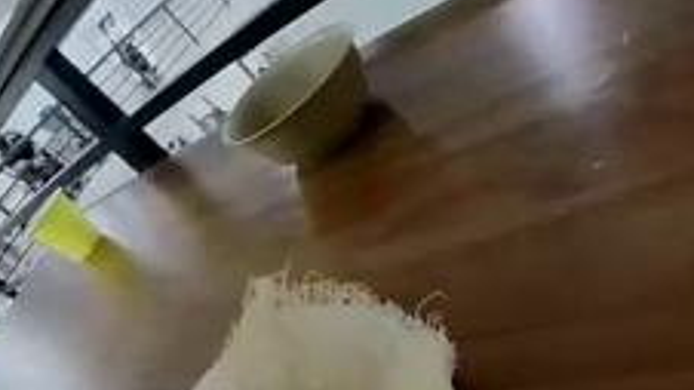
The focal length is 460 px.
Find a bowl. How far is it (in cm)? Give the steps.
Position in the image: (299, 109)
Edge pixels: (257, 152), (357, 52)
Span in pixels = sqrt((357 - 257)^2 + (152 - 52)^2) = 141 px
Real span: about 8.8 cm
Depth = focal length * real span / span in pixels = 460 * 8.8 / 141 = 28.7 cm
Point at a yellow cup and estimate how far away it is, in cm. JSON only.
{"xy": [62, 222], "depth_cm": 53.8}
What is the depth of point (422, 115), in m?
0.27
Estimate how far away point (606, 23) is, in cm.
21.2
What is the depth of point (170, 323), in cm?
30.6
